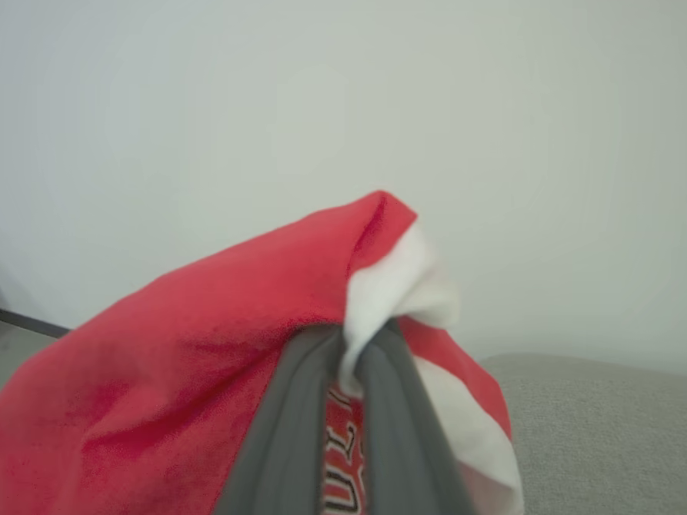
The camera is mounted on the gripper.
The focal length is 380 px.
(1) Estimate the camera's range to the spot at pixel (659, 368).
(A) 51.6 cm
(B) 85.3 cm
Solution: A
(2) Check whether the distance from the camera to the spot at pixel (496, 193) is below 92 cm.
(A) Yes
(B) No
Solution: A
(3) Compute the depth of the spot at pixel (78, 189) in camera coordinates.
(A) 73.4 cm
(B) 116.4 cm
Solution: A
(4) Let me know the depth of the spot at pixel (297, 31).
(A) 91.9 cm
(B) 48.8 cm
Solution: B
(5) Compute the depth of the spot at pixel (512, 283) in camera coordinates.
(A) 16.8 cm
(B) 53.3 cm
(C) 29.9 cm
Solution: B
